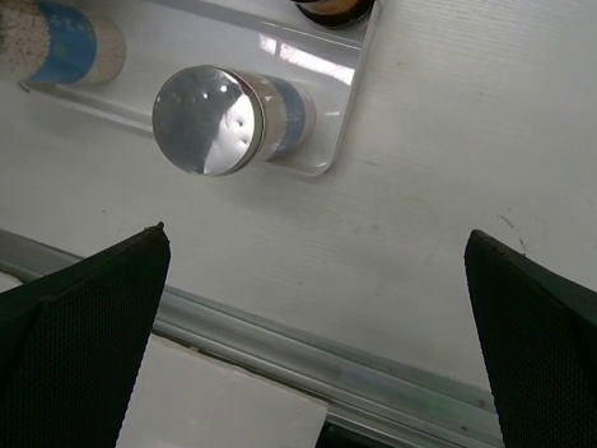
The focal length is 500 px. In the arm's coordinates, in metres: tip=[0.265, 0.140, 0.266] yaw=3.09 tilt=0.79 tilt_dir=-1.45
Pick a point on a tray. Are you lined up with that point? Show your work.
Tray: pixel (199, 9)
Going straight down, the gripper lands at: (382, 166)
Offset right in the picture ≈ -0.149 m
Offset up in the picture ≈ 0.124 m
Picture right, in the arm's axes = (cos(yaw), sin(yaw)) = (cos(3.09), sin(3.09)) = (-0.999, 0.052)
Picture up, in the arm's axes = (-sin(yaw), cos(yaw)) = (-0.052, -0.999)
Move = offset right · picture right + offset up · picture up = -0.149 · (-0.999, 0.052) + 0.124 · (-0.052, -0.999) = (0.142, -0.132) m
Target = tip + move = (0.265, 0.140) + (0.142, -0.132) = (0.407, 0.008) m
Length of the move = √(0.142² + (-0.132)²) = 0.194 m
Lined up (within 0.02 m)? 0.194 ≥ 0.02, so no
